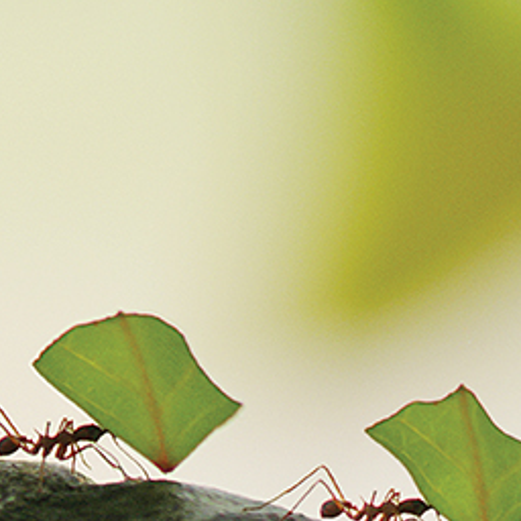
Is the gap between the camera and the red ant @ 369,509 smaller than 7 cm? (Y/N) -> N.
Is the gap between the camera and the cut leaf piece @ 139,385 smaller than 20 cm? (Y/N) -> Y.
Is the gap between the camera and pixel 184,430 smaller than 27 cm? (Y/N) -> Y.
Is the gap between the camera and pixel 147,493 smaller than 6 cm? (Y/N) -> N.
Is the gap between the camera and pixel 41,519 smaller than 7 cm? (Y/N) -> N.
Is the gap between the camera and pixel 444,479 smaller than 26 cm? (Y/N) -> Y.
